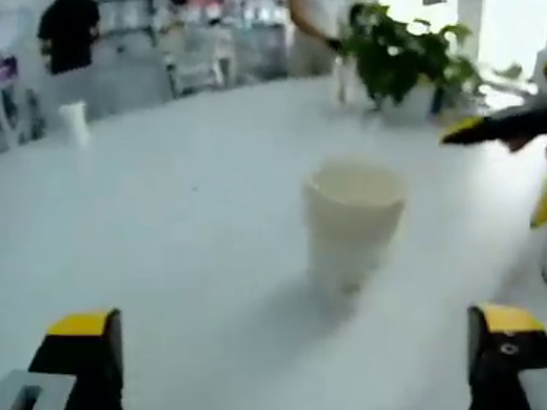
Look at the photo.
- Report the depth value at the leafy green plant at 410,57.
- Close to 0.583 meters.
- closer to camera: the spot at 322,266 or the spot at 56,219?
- The spot at 322,266 is closest.
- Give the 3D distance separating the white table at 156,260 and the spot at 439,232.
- 0.331 meters
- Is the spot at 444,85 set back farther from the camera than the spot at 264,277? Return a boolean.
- True
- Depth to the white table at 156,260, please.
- About 0.306 meters.
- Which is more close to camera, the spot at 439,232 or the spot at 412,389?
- The nearer one is the spot at 412,389.
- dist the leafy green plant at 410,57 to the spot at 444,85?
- I'd say 0.139 meters.
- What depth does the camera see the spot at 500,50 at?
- I'd estimate 3.370 meters.
